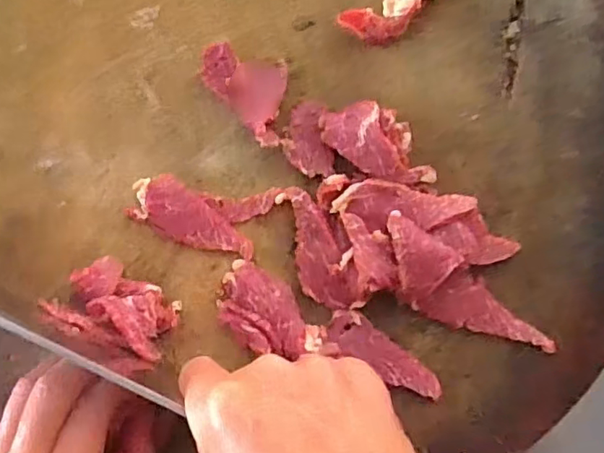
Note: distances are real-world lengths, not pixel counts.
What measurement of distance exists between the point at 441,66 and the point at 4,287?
10.72 inches

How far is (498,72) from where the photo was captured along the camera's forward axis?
0.327 m

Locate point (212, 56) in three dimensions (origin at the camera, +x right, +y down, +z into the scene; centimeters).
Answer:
(-5.1, -9.6, 31.8)

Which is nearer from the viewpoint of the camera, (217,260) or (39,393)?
(39,393)

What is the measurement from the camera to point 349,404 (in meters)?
0.216

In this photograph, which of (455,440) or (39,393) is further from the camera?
(455,440)

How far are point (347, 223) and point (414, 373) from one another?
87 mm

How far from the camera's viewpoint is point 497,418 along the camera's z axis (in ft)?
1.045

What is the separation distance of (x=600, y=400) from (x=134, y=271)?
0.486 metres

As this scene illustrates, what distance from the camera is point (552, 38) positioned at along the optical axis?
32.3 cm

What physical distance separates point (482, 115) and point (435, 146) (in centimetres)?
3.0

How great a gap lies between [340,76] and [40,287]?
0.207 meters

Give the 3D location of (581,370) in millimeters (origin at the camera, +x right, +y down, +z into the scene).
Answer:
(145, 75, 324)

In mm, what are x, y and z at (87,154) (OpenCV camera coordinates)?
(-123, -41, 317)

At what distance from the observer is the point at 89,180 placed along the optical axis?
1.041 ft

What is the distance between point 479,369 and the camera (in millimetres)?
320

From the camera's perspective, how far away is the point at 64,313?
0.938 ft

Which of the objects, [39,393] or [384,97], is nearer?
[39,393]

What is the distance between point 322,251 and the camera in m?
0.319

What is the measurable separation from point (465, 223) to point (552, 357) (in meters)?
0.085

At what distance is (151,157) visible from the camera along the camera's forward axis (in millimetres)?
321
